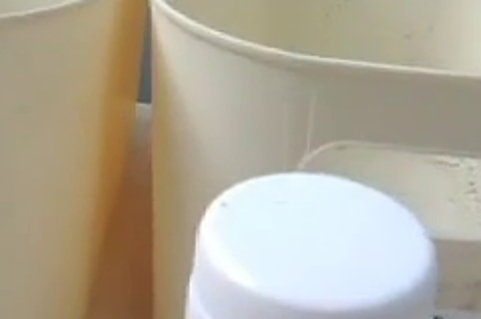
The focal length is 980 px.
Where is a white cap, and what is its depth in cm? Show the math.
Position in the image: (316, 268)
Endpoints: (193, 271), (432, 310)
Apparent span = √((432 - 193)² + (310 - 271)²) = 242 px
Physical span ≈ 3.7 cm
Distance from the camera = focal length · physical span / apparent span = 980 · 3.7 / 242 = 15.0 cm
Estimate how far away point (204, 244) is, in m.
0.15
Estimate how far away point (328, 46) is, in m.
0.50
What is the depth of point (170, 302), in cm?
31.2
